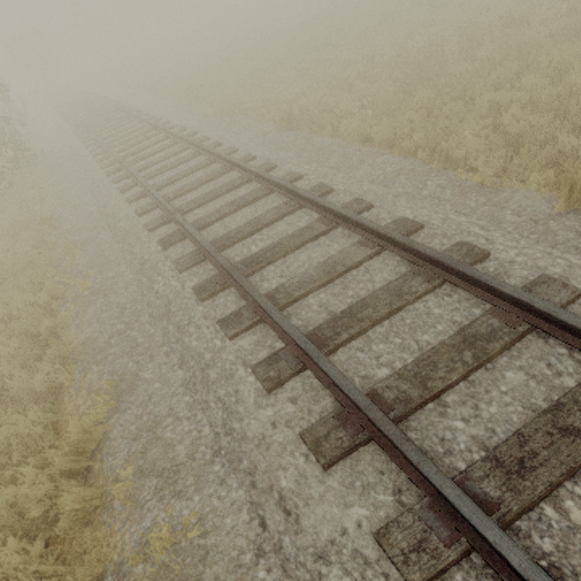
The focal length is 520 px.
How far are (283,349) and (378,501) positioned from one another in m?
1.77

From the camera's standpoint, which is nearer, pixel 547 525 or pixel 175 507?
pixel 547 525

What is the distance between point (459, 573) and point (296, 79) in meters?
15.8

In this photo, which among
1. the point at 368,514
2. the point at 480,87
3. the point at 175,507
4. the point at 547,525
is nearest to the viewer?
the point at 547,525

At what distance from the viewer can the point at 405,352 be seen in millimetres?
4297

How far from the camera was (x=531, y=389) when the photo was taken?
3607mm

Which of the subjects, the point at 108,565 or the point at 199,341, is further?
the point at 199,341

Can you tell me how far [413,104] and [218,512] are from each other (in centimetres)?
847

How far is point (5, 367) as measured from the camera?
681 centimetres

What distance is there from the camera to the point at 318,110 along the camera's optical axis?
12552 mm

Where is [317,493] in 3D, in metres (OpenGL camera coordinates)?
(0.18, -1.35, -3.49)

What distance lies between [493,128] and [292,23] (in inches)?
910

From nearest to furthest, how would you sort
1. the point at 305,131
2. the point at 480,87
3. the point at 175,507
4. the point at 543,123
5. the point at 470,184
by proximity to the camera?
the point at 175,507
the point at 470,184
the point at 543,123
the point at 480,87
the point at 305,131

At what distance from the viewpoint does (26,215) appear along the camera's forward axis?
1312 centimetres

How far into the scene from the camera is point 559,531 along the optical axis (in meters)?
2.82

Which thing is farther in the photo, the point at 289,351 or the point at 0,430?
the point at 0,430

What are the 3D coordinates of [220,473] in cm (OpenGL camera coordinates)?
(-56, -144, -409)

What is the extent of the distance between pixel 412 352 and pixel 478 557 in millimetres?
1710

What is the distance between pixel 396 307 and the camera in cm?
472

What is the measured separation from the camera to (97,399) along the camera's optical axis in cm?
544

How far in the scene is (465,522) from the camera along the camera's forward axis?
293 cm
